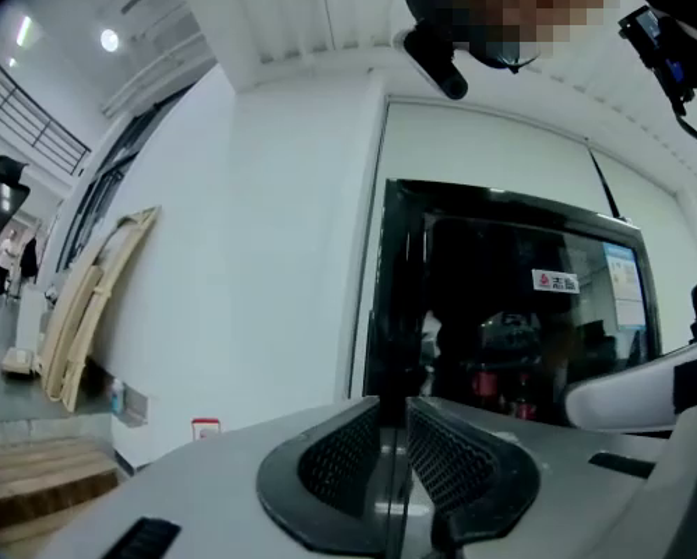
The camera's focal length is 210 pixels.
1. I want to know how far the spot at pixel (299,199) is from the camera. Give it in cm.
99.1
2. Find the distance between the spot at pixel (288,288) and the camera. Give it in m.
0.877
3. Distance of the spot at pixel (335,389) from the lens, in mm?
753
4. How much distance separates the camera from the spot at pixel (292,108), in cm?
122.9
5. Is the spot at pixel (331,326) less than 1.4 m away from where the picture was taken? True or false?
true
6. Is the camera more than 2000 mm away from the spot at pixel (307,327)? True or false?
false
